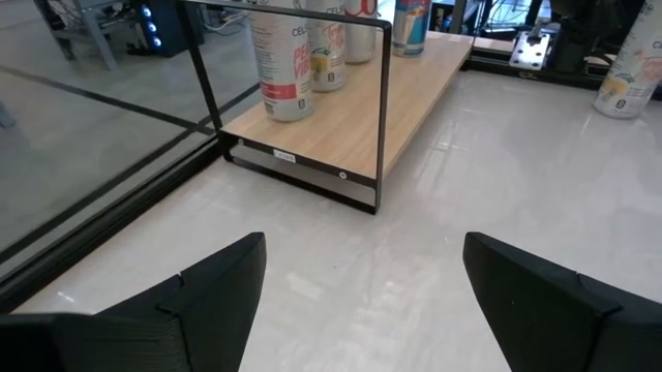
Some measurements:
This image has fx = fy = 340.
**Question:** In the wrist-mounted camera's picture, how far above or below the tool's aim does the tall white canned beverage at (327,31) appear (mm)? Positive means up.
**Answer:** +96

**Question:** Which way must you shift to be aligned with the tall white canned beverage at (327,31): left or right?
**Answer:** left

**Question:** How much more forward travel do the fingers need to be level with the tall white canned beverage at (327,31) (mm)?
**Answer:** 332

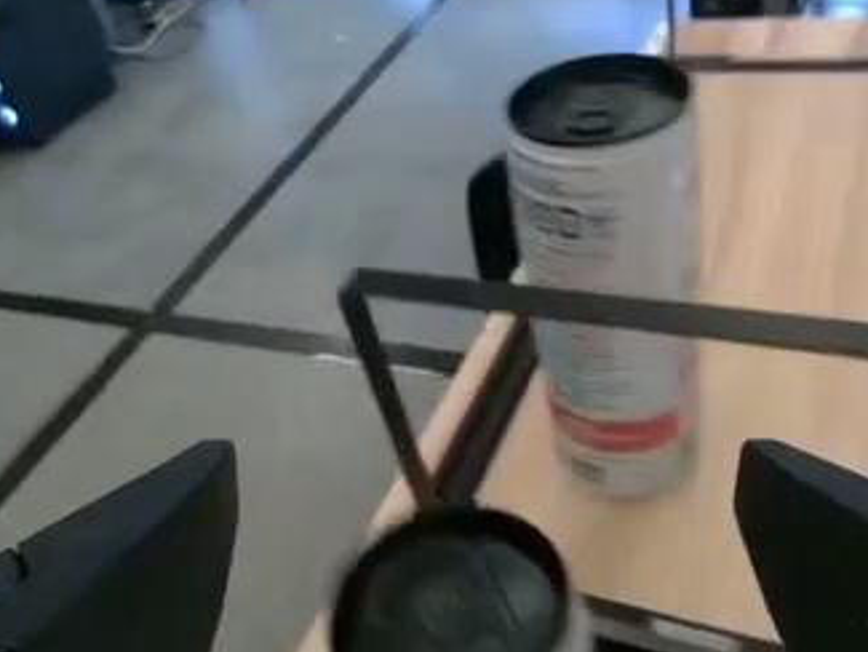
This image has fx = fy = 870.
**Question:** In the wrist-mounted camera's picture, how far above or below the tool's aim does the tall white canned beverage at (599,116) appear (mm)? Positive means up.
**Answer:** +29

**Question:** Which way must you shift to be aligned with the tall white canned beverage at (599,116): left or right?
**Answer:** right

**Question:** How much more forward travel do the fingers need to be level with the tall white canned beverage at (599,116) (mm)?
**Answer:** 154

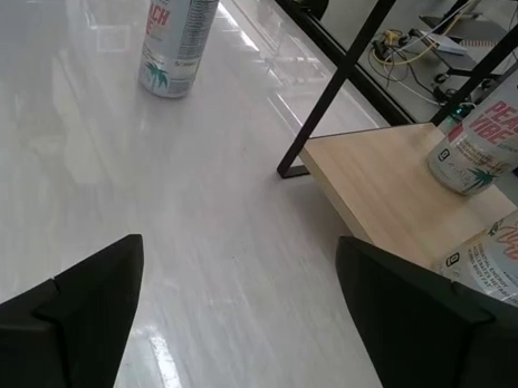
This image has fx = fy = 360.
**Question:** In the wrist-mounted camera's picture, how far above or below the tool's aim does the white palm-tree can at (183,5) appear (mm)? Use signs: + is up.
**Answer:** +94

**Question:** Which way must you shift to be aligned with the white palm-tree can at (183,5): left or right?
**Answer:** left

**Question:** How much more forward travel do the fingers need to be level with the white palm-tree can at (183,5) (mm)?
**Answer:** 243

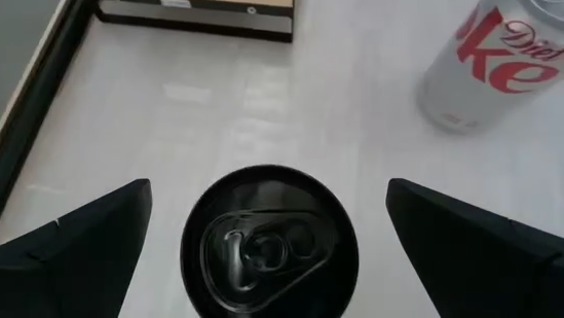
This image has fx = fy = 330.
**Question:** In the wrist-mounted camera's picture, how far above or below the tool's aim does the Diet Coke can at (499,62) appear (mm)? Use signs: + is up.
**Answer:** +31

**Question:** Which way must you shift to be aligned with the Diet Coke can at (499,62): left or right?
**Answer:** right

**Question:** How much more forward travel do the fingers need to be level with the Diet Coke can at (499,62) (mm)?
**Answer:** 97

